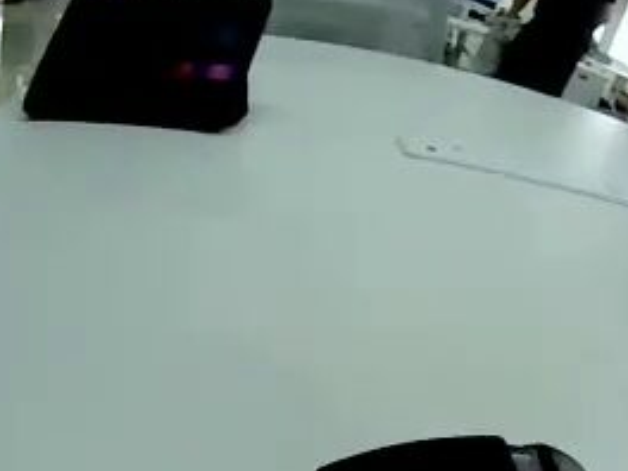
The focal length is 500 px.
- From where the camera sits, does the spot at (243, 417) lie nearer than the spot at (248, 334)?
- Yes
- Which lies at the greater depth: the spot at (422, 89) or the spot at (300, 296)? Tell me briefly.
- My answer is the spot at (422, 89).
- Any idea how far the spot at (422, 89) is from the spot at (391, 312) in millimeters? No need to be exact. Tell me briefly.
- Approximately 594 millimetres.
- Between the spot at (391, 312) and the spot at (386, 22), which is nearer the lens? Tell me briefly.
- I'd say the spot at (391, 312).
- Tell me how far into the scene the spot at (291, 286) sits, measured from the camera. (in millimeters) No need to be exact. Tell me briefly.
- About 271 millimetres from the camera.
